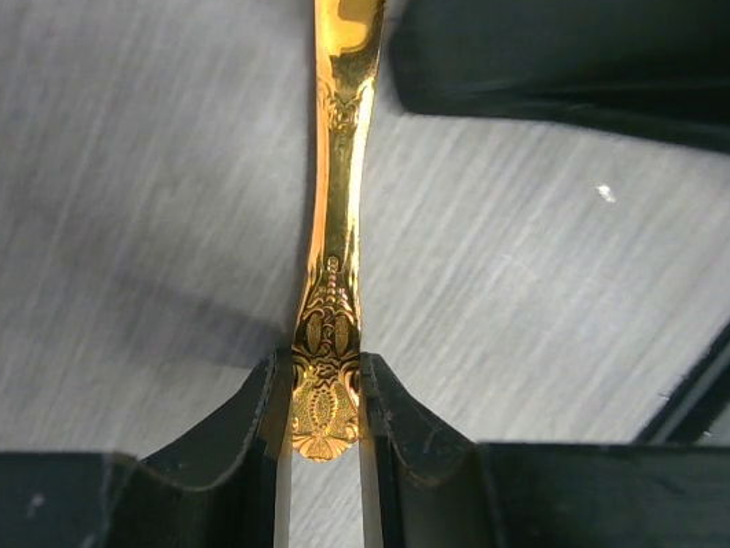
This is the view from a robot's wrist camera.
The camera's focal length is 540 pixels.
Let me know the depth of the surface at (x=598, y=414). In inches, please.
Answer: Around 8.6 inches.
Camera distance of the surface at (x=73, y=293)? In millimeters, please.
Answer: I'd say 124 millimeters.
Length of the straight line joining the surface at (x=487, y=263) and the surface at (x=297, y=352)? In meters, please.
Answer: I get 0.064 meters.
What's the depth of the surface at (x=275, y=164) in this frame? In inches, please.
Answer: Close to 5.1 inches.
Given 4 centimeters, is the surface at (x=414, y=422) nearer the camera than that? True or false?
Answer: false
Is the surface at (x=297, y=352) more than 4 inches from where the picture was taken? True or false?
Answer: true
